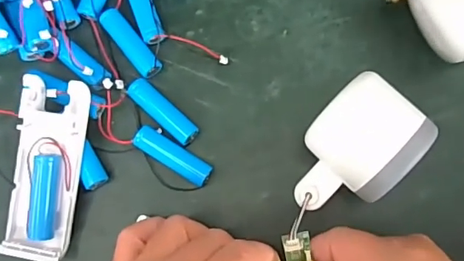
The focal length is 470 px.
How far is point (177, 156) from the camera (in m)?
0.285
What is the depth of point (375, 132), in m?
0.250
